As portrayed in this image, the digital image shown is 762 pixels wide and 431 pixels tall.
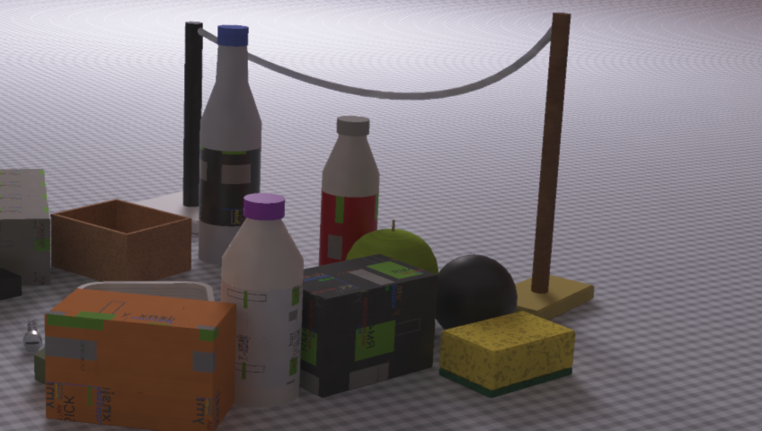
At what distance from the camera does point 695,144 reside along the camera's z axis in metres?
2.076

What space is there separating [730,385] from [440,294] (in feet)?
0.803

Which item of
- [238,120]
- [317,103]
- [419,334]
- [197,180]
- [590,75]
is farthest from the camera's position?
[590,75]

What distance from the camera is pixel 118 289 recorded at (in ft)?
3.983

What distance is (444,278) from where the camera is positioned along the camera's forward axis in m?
1.161

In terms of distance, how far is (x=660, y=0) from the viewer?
167.48 inches

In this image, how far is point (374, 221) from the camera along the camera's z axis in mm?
1270

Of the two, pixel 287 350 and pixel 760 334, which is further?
pixel 760 334

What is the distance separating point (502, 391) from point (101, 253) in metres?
0.429

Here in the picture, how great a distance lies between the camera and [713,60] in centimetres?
298.4

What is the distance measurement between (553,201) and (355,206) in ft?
0.586

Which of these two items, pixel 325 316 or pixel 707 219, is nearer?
pixel 325 316

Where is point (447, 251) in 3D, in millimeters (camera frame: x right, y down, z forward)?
(69, 38, 1448)

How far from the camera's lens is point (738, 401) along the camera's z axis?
108.0 centimetres

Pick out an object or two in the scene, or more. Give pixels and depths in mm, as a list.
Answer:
- bolt (32, 337): 1108 mm

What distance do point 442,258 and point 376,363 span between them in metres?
0.362

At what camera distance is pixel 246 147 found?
4.394ft

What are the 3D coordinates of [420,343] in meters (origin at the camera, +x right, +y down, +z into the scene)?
(0.032, 0.102, 1.104)
